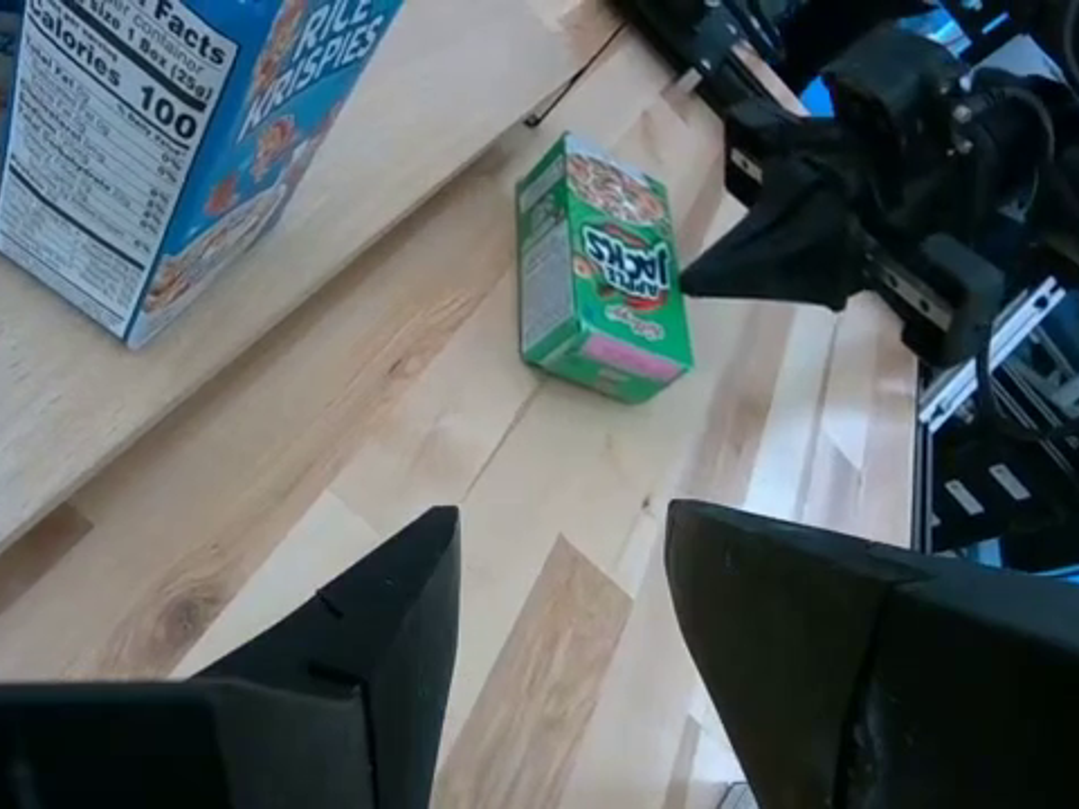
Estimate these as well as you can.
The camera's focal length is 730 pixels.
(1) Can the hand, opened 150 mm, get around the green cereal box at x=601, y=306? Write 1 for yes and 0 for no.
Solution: 1
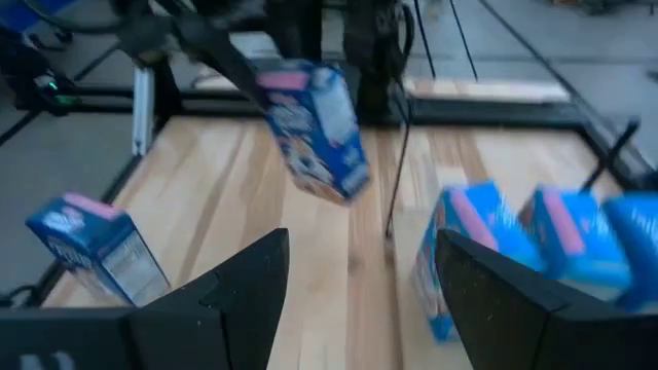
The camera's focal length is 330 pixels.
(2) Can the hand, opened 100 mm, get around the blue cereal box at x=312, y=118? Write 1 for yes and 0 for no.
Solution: 1
